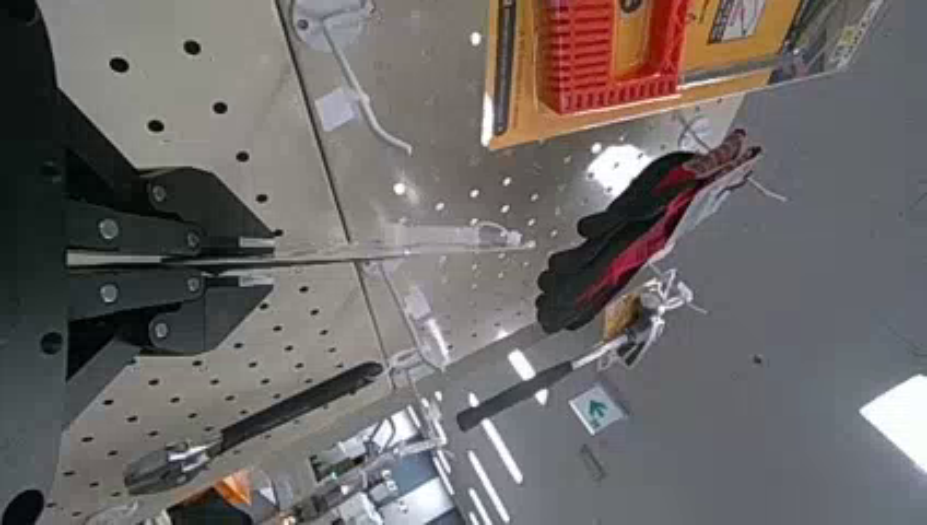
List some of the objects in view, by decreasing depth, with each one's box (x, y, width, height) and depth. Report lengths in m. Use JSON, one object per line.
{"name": "black and red glove", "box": [536, 131, 210, 201], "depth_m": 0.354}
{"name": "red plastic tool", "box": [540, 0, 151, 114], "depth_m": 0.187}

